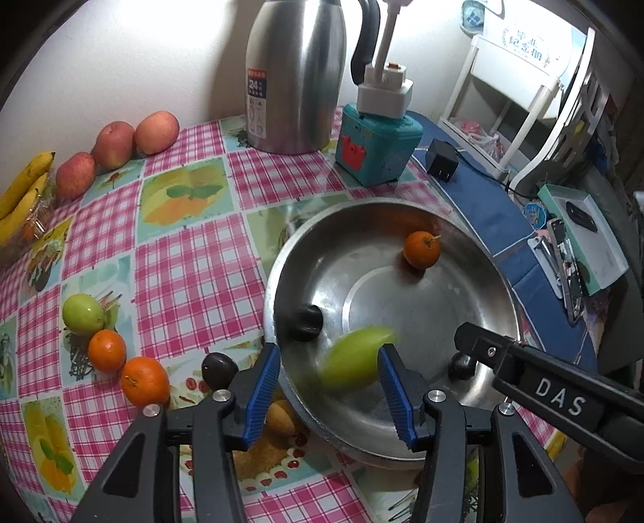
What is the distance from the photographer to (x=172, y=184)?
24.3 cm

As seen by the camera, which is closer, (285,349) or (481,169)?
(285,349)

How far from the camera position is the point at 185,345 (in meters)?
0.170

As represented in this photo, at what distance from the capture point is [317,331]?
17.7 centimetres

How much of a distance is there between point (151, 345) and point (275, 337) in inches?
4.49

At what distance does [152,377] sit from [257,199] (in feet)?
0.654

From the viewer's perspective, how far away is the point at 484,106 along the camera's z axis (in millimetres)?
488

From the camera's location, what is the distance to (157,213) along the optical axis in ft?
0.724

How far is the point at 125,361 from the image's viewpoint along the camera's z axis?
0.150 meters

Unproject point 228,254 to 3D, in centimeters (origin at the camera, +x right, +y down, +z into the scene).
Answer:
(-8.9, -2.6, 21.3)

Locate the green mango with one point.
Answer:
(354, 358)

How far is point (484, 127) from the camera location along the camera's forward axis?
56.6cm

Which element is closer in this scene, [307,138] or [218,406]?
[218,406]

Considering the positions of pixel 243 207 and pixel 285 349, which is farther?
pixel 243 207

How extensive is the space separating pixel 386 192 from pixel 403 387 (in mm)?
259

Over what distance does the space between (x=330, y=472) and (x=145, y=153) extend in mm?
454

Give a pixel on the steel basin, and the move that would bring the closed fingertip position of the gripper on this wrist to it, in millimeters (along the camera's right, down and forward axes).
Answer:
(278,290), offset (-33, -30, 39)

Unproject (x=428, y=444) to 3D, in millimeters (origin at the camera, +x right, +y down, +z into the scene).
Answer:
(32, 51, 61)

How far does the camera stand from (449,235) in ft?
0.771
